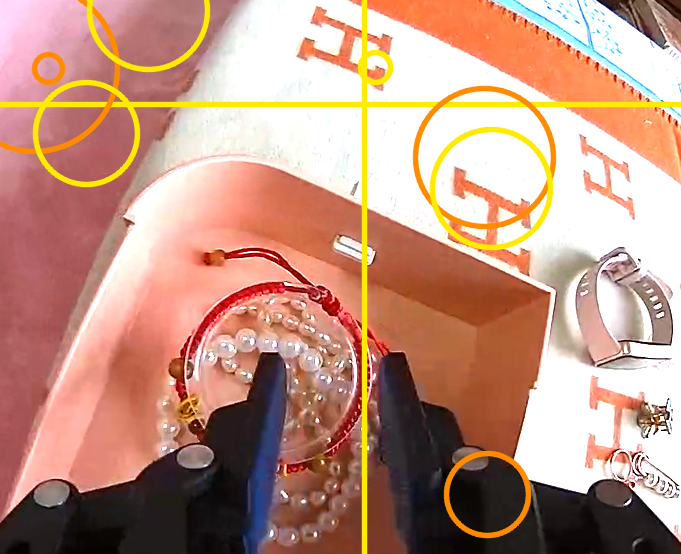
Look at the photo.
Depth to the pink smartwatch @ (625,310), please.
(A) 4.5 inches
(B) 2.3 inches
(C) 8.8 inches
(C) 8.8 inches
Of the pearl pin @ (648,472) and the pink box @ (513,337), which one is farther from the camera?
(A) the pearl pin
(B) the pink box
(A) the pearl pin
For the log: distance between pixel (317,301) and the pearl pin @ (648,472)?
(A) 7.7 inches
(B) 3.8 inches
(A) 7.7 inches
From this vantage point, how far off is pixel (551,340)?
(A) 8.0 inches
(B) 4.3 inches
(A) 8.0 inches
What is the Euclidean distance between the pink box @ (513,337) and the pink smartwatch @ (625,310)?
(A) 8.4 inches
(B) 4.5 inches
(B) 4.5 inches
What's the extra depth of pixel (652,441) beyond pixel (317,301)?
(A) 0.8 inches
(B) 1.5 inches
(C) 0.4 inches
(B) 1.5 inches
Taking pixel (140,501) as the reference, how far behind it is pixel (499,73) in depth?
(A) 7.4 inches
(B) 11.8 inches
(A) 7.4 inches
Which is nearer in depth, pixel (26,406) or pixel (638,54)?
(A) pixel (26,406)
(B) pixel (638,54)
(A) pixel (26,406)
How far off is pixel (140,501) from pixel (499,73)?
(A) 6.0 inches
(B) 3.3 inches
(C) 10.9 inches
(C) 10.9 inches
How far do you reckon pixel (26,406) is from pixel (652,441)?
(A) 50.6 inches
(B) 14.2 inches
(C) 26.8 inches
(B) 14.2 inches
